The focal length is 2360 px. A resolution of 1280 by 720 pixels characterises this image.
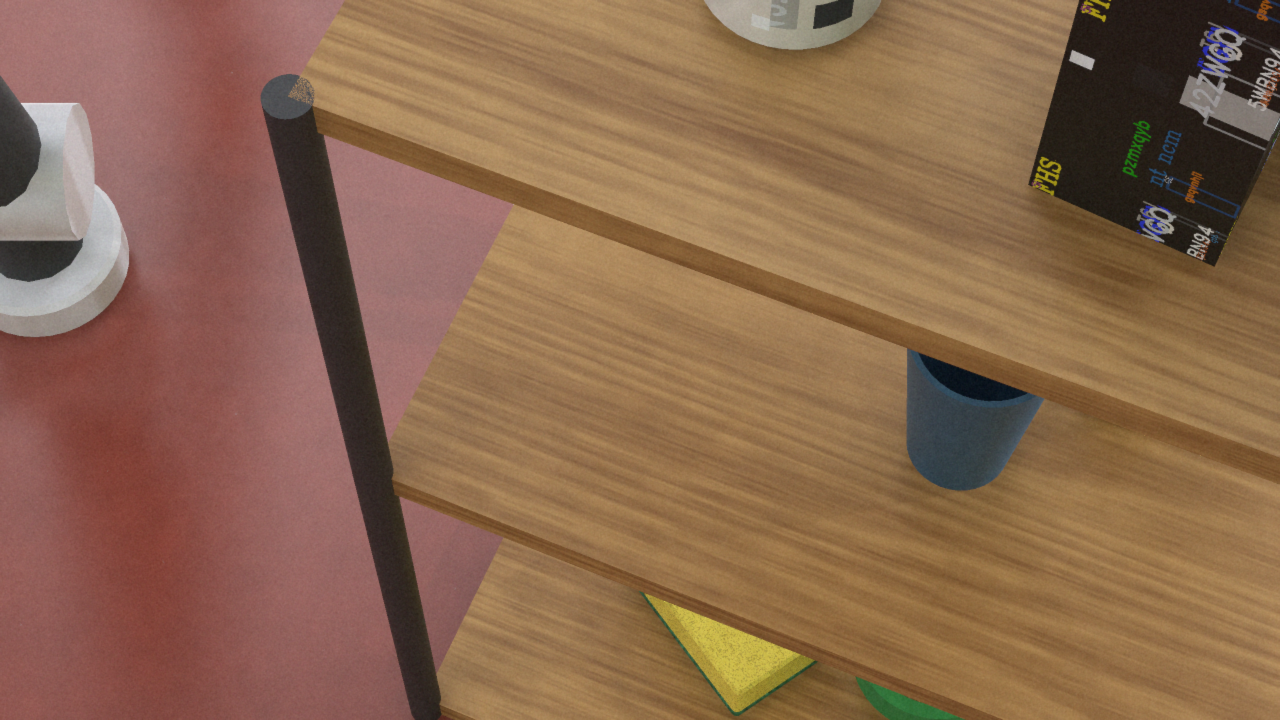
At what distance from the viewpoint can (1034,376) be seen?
0.784m

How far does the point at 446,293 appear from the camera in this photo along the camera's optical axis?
4.986ft

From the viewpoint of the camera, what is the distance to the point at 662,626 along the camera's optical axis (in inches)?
54.91

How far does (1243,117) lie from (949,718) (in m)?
0.678

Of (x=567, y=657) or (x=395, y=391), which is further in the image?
(x=395, y=391)

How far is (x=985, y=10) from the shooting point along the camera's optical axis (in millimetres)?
847

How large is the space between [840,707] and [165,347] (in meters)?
0.485

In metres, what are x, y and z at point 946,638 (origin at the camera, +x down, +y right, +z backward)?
(0.125, 0.138, -1.063)

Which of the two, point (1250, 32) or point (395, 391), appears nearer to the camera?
point (1250, 32)

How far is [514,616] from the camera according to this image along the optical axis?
1.397m

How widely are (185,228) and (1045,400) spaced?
65.4cm

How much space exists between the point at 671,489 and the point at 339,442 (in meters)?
0.423

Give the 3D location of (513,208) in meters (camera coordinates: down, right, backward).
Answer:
(-0.075, -0.063, -1.169)

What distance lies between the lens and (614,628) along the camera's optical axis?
4.573ft

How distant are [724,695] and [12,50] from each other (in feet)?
2.201

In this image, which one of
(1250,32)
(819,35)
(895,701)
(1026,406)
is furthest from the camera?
(895,701)

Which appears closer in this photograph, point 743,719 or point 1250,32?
point 1250,32

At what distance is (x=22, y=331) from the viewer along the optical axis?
149.4 cm

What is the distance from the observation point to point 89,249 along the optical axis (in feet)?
4.901

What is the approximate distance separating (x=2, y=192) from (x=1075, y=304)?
784 mm

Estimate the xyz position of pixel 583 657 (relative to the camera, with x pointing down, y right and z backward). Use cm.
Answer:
(17.4, -3.3, -138.5)

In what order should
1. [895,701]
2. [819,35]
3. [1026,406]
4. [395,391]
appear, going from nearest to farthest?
[819,35] < [1026,406] < [895,701] < [395,391]

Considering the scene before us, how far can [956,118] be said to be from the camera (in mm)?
825
